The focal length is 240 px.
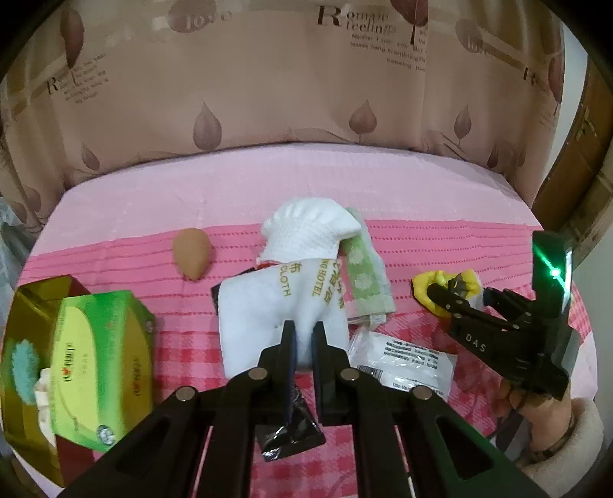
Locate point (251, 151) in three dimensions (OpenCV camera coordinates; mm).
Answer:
(-91, -201, 379)

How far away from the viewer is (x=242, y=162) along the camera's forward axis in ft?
1.172

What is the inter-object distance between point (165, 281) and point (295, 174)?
23.9 cm

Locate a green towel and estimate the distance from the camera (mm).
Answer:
[364,276], 190 mm

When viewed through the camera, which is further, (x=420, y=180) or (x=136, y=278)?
(x=420, y=180)

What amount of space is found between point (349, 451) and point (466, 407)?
0.125m

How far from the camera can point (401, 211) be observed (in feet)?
1.014

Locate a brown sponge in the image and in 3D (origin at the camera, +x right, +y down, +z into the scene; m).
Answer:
(190,259), at (-0.110, -0.004, 0.213)

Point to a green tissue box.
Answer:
(96, 368)

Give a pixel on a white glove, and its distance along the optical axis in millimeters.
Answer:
(310, 230), 195 millimeters

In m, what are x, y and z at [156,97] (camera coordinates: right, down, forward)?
(-0.250, -0.285, 0.267)

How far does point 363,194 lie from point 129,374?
345mm

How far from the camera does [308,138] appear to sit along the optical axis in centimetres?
39.1

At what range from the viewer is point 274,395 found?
7.1cm

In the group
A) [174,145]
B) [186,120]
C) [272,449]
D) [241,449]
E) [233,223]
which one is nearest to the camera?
[241,449]

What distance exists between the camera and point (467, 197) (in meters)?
0.356

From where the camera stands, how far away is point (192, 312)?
0.676ft

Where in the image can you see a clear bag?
(406, 356)

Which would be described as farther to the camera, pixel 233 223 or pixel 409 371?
pixel 233 223

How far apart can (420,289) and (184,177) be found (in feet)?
1.229

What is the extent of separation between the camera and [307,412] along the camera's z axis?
0.475 ft

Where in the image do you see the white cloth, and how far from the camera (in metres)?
(276, 307), 0.130 metres

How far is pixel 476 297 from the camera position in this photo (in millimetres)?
179
